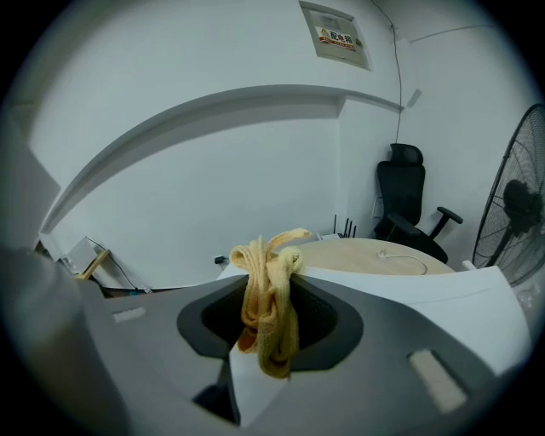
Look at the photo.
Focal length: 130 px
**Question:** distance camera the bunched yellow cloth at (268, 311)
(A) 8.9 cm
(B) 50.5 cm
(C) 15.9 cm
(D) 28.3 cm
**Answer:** A

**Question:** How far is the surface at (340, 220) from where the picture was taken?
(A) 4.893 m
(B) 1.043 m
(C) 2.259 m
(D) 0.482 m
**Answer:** B

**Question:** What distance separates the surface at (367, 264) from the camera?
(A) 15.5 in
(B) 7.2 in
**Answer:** A

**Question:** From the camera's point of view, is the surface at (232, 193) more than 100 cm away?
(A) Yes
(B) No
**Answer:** B

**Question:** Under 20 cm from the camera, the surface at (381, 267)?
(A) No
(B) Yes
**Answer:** A

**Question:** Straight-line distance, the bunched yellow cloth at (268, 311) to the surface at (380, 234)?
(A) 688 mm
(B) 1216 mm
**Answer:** B

